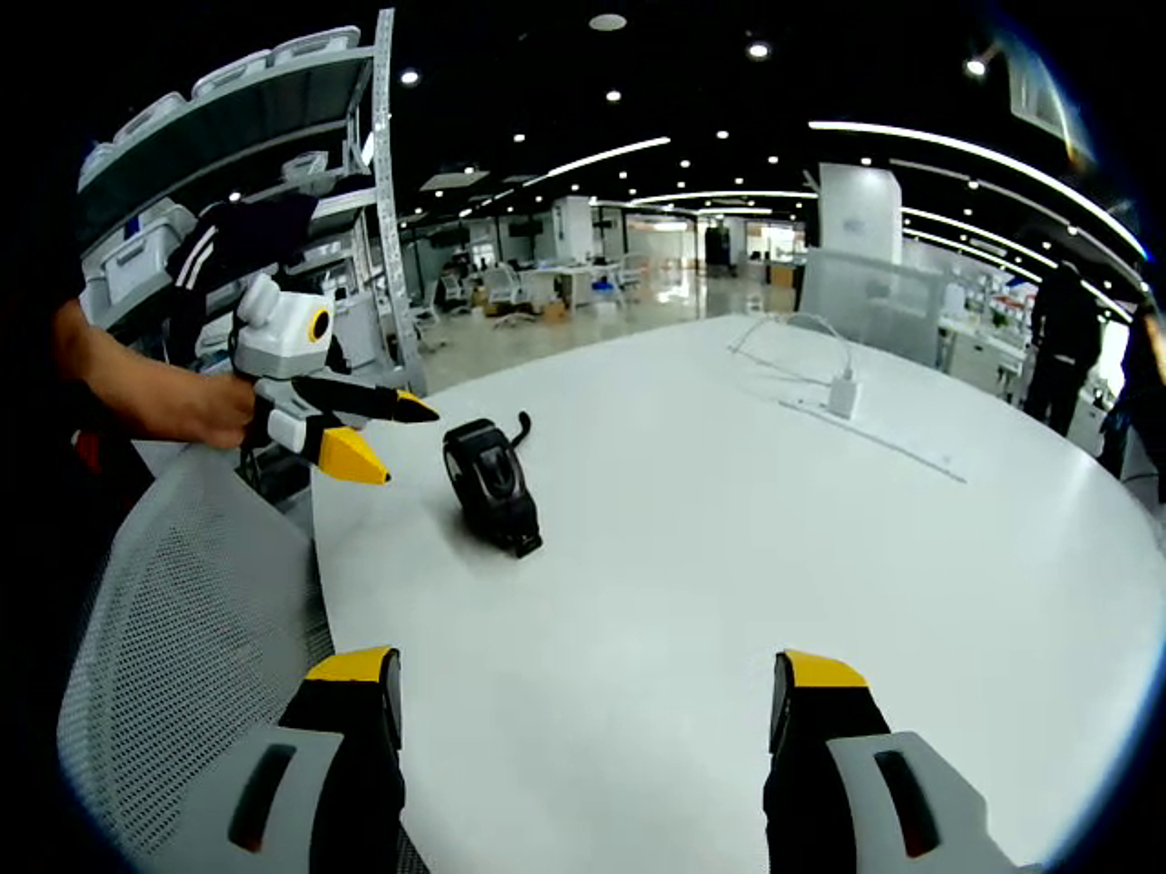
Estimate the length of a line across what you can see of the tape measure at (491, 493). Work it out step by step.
Physical size ~ 9.7 cm
Endpoints: (484, 419), (497, 544)
Apparent size = sqrt((497 - 484)**2 + (544 - 419)**2) = 126 px
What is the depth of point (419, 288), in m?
4.713
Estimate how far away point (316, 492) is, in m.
0.387
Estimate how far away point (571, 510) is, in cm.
32.8
